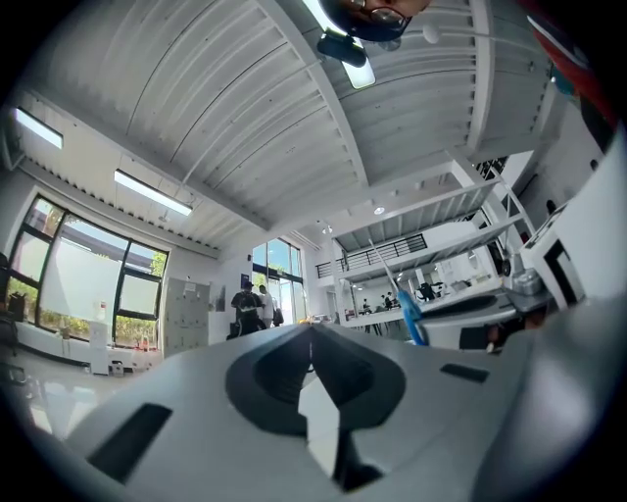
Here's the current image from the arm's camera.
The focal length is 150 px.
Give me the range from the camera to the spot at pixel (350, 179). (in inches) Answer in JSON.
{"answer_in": 85.4}

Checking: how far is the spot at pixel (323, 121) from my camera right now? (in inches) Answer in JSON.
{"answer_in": 52.0}

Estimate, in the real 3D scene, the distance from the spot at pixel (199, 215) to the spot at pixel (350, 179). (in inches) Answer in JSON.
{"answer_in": 109.3}

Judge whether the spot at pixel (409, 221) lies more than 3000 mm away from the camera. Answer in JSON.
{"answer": false}

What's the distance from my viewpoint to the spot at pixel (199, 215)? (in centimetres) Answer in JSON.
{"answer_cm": 235.5}

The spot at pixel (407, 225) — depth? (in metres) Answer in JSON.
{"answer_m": 1.491}

